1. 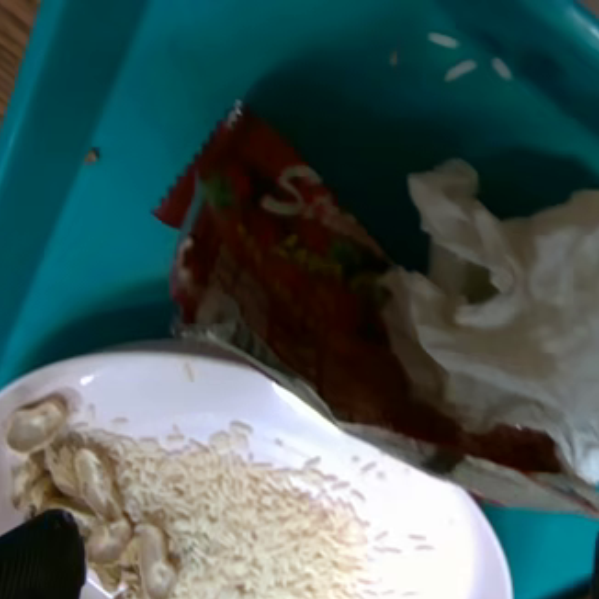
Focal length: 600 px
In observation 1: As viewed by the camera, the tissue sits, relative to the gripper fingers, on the right.
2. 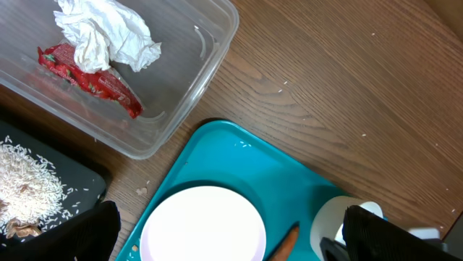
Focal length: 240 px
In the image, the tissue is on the left.
